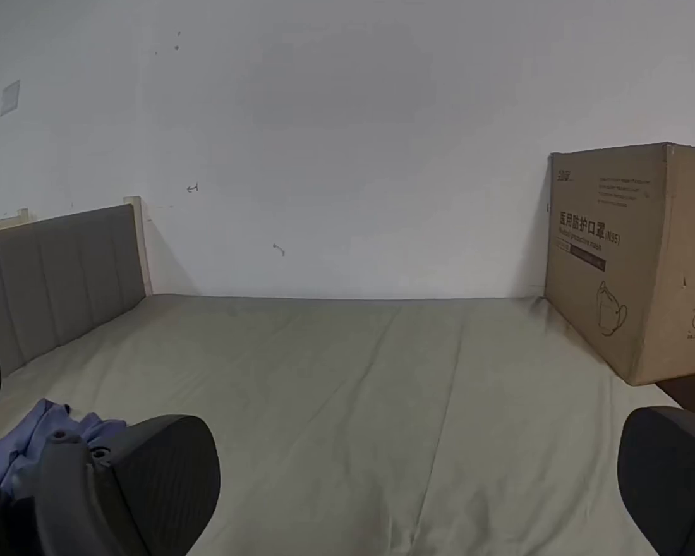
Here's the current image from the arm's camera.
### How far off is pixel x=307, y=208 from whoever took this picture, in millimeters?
about 1185 mm

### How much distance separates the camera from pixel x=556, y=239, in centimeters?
about 100.8 cm

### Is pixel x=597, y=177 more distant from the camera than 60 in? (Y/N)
N

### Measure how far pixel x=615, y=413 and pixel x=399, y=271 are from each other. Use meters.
about 0.804 m

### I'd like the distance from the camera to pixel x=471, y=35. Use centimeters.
about 92.4 cm

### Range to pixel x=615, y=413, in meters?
about 0.492 m

